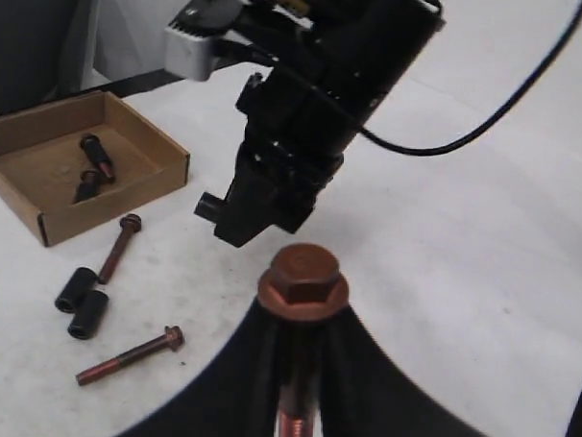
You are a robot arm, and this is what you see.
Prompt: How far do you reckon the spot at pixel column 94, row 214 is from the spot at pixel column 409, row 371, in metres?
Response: ~0.301 metres.

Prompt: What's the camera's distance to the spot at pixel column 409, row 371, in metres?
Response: ~0.379 metres.

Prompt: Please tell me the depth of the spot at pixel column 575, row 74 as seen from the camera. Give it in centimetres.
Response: ~63.8 centimetres.

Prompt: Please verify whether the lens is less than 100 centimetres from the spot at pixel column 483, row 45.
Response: Yes.

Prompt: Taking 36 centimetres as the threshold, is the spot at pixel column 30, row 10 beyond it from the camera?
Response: Yes.

